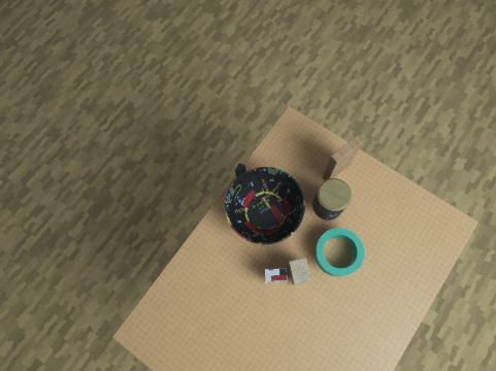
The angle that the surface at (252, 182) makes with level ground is 60 degrees.
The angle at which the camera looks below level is 72 degrees.
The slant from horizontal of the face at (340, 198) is 0 degrees.
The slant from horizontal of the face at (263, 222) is 0 degrees.
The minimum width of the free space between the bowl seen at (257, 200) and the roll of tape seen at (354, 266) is 6.1 centimeters.
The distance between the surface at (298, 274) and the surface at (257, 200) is 21.8 centimeters.
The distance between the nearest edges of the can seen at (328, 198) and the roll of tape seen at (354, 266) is 2.7 centimeters.
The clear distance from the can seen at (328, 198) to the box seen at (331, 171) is 2.0 centimeters.
